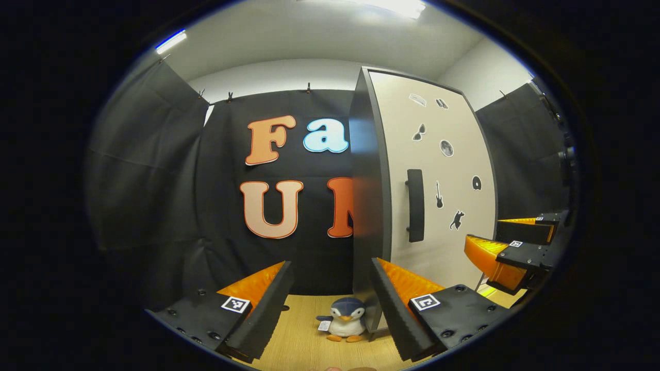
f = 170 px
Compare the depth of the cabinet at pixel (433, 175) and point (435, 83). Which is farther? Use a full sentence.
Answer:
Checking the cabinet at pixel (433, 175) against point (435, 83), the farther from the camera turns out to be point (435, 83).
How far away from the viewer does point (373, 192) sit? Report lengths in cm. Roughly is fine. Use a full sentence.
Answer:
The range from the camera to point (373, 192) is 37 cm.
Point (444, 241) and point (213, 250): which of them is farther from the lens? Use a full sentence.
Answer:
Out of point (444, 241) and point (213, 250), the one further from the camera is point (213, 250).
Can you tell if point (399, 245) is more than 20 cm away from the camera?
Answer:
Yes.
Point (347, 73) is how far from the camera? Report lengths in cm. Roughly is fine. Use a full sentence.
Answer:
Point (347, 73) is at a depth of 96 cm.
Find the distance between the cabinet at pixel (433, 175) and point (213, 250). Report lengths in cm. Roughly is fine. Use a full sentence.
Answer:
The segment joining the cabinet at pixel (433, 175) and point (213, 250) has a length of 101 cm.
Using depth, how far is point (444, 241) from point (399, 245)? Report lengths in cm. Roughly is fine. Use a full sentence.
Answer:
distance from point (444, 241) to point (399, 245) is roughly 13 cm
